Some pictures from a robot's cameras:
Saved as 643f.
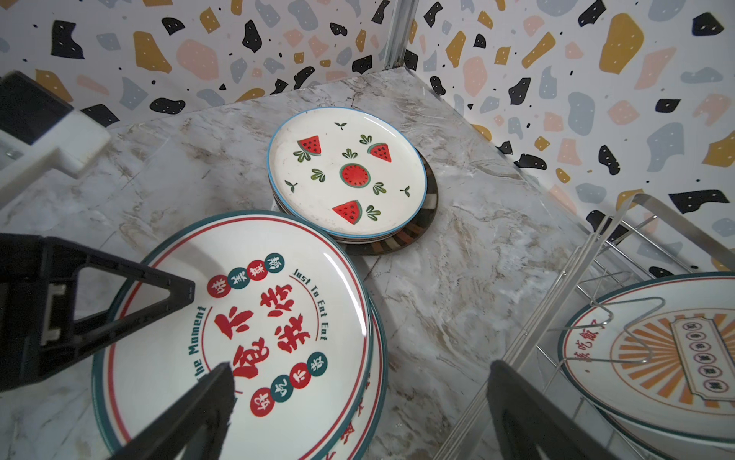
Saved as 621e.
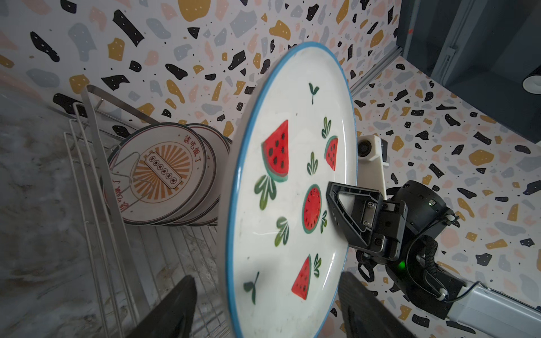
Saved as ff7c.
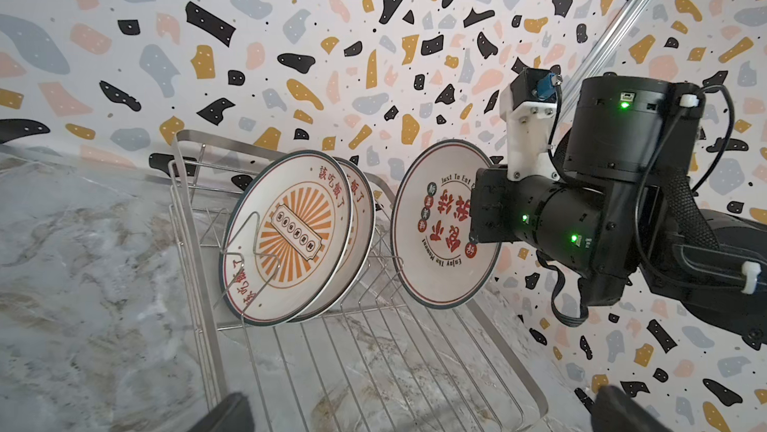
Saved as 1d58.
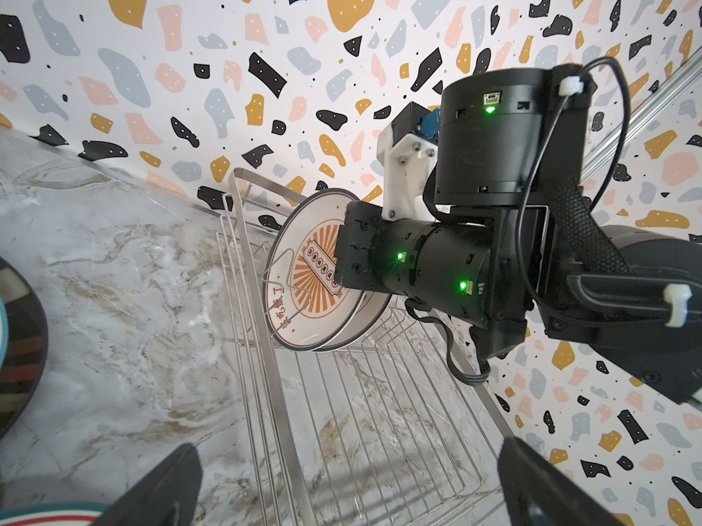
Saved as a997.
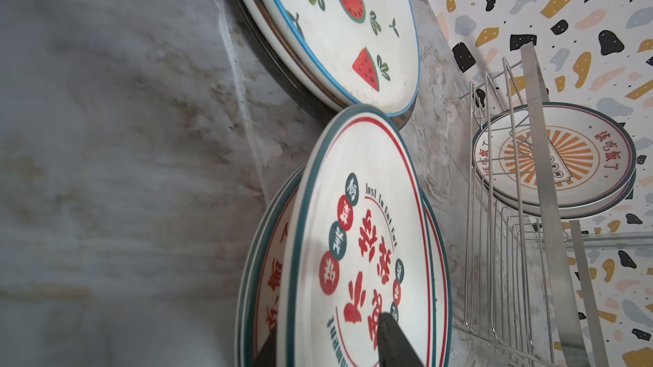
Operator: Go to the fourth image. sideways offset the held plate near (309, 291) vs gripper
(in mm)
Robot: 45 mm left.
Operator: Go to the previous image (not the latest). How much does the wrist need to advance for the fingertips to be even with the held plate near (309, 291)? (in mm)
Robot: 245 mm.
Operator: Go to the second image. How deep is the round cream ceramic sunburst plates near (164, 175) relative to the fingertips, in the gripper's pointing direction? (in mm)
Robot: 228 mm.
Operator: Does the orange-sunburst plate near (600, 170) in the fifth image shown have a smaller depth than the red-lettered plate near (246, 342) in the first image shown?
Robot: No.
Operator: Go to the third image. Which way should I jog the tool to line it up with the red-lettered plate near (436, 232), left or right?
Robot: Right.
